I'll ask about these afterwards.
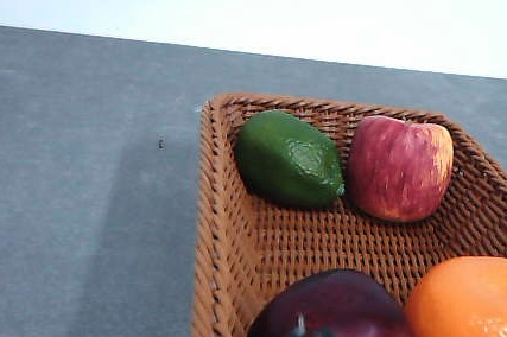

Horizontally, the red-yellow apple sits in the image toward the right.
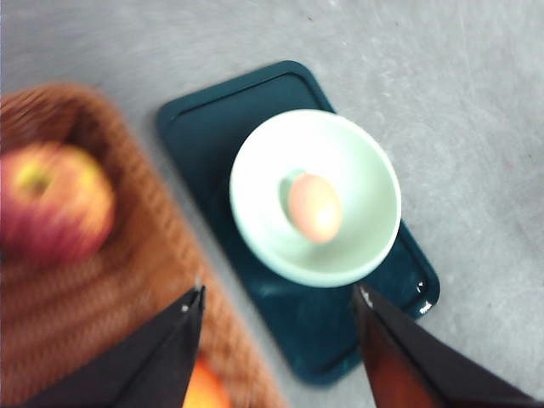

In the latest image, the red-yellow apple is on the left.
